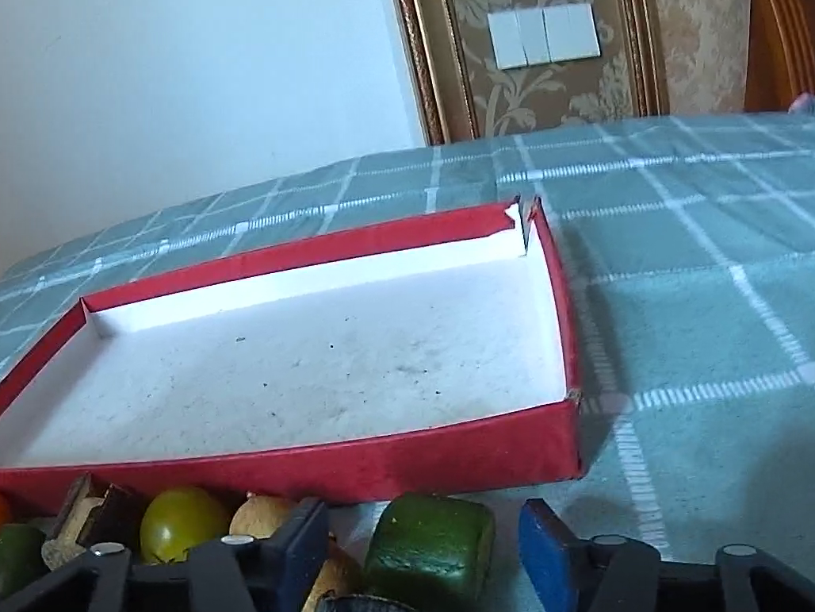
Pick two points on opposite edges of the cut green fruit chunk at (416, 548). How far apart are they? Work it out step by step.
Real size ≈ 3.3 cm
Opposite edges: (371, 538), (488, 564)
Apparent size = √((488 - 371)² + (564 - 538)²) = 120 px
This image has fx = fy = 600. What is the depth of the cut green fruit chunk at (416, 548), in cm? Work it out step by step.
Distance = focal length · real size / apparent size = 600 · 3.3 / 120 = 16.5 cm
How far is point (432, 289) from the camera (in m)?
0.331
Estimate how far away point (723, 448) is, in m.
0.193
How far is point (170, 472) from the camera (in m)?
0.198
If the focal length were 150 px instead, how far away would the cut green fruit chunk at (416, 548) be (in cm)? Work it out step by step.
Distance = focal length · real size / apparent size = 150 · 3.3 / 120 = 4.1 cm
